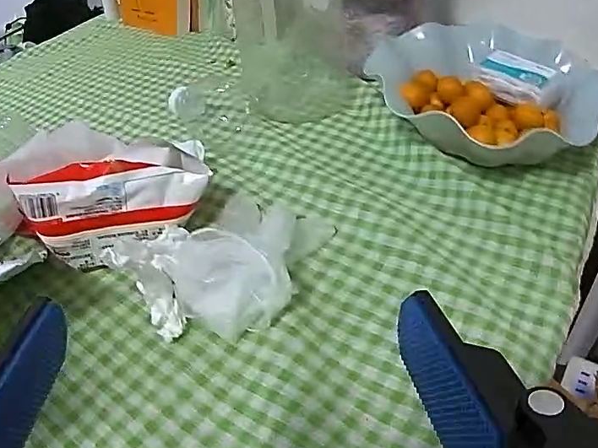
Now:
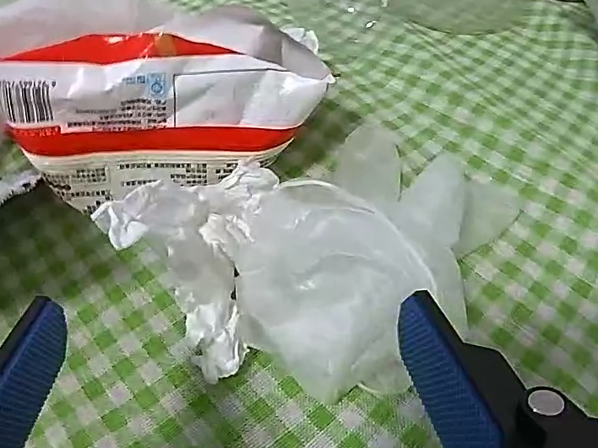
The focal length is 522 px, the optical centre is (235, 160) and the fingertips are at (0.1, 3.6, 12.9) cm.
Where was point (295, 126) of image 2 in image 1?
[194, 202]
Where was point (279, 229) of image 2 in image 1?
[192, 254]
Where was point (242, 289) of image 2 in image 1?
[177, 289]
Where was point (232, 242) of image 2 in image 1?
[169, 267]
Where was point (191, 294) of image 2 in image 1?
[152, 292]
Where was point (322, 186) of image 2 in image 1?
[213, 231]
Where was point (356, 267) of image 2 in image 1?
[232, 265]
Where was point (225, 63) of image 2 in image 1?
[150, 172]
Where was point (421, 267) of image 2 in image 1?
[263, 260]
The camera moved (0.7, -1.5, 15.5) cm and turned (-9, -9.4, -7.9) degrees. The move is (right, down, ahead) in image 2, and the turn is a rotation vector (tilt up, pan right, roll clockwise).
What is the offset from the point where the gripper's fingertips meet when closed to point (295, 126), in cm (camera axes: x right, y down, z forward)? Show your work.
Match in image 1: (194, 202)
Lens distortion: too large to triangulate
Estimated depth ≈ 20.3 cm
Right of the camera = (x − centre x) × depth / focal length = (295 − 235) × 20.3 / 522 = 2.3 cm
Down from the camera = (y − centre y) × depth / focal length = (126 − 160) × 20.3 / 522 = -1.3 cm
From the fingertips = (right, down, depth) − fingertips = (2.3, -1.3, 20.3) − (0.1, 3.6, 12.9) = (2.2, -4.9, 7.4) cm
Between the fingers? no
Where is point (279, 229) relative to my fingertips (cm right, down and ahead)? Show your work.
Match in image 1: (192, 254)
Lens distortion: small
Without the rotation = (192, 254) rotated by (9, 9.4, 7.9) degrees = (271, 170)
Shift in y = 170 − 229 = -59 px
Pixels from centre = 170 − 160 = 10 px
Depth = (focal length × move down − pixels from centre × move ahead) / shift = (522 × (-1.5) − 10 × 15.5) / (-59) = (-783 − 155) / (-59) = -938 / (-59) = 15.9 cm
Right of the camera = (x − centre x) × depth / focal length = (279 − 235) × 15.9 / 522 = 1.3 cm
Down from the camera = (y − centre y) × depth / focal length = (229 − 160) × 15.9 / 522 = 2.1 cm
From the fingertips = (right, down, depth) − fingertips = (1.3, 2.1, 15.9) − (0.1, 3.6, 12.9) = (1.2, -1.5, 3.0) cm
Between the fingers? no
